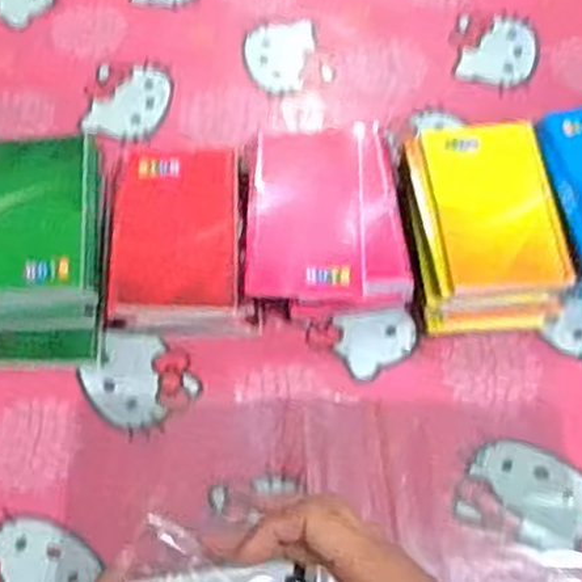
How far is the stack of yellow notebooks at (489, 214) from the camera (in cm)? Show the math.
Opposite edges: (489, 124), (489, 331)
Physical size ≈ 15.0 cm
Size in the image = 331 − 124 = 207 px
Focal length ≈ 830 px
Depth = focal length × physical size ÷ size in the image = 830 × 15.0 ÷ 207 = 60.1 cm
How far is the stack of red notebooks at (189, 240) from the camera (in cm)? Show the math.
Opposite edges: (180, 149), (180, 331)
Physical size ≈ 13.3 cm
Size in the image = 331 − 149 = 182 px
Depth = focal length × physical size ÷ size in the image = 830 × 13.3 ÷ 182 = 60.7 cm
